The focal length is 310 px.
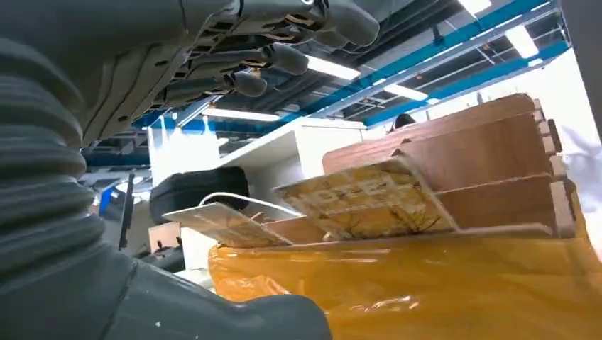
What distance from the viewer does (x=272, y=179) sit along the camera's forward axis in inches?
30.40
